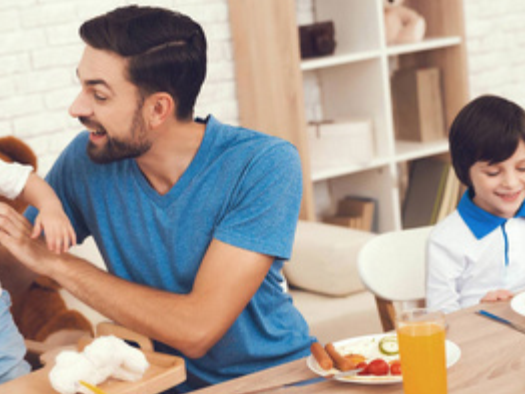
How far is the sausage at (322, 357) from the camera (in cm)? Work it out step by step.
Edge pixels: (317, 341), (326, 370)
Actual size ≈ 4.5 cm
Size in the image = sqrt((326 - 317)^2 + (370 - 341)^2) = 30 px
Focal length ≈ 1080 px
Distance = focal length * actual size / size in the image = 1080 * 4.5 / 30 = 162.0 cm
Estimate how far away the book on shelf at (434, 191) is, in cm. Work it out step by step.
Edge pixels: (431, 156), (431, 225)
Actual size ≈ 27.1 cm
Size in the image = 225 - 156 = 69 px
Distance = focal length * actual size / size in the image = 1080 * 27.1 / 69 = 424.2 cm
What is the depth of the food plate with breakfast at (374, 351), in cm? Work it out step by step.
Edge pixels: (306, 361), (461, 354)
Actual size ≈ 22.9 cm
Size in the image = sqrt((461 - 306)^2 + (361 - 354)^2) = 155 px
Distance = focal length * actual size / size in the image = 1080 * 22.9 / 155 = 159.6 cm
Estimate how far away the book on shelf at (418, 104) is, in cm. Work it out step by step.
Edge pixels: (418, 68), (418, 142)
Actual size ≈ 29.2 cm
Size in the image = 142 - 68 = 74 px
Distance = focal length * actual size / size in the image = 1080 * 29.2 / 74 = 426.2 cm
